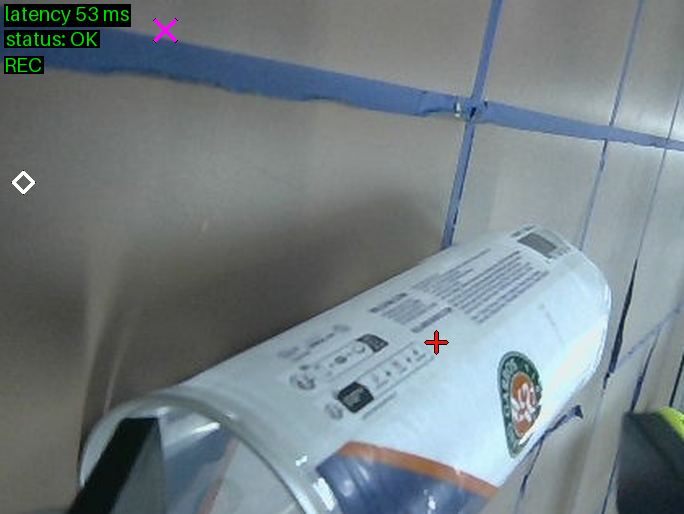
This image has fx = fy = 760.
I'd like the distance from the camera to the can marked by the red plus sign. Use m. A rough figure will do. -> 0.21m.
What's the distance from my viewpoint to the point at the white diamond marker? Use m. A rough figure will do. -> 0.15m.
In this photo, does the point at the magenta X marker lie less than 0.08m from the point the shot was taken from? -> No.
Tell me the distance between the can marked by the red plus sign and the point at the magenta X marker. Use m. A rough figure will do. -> 0.11m.
